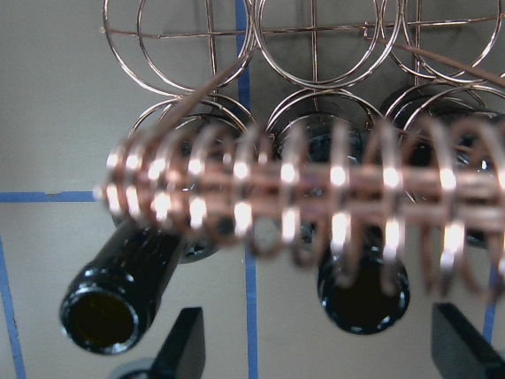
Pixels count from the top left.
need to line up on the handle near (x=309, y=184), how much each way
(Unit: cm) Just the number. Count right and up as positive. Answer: [-0.3, 5.4]
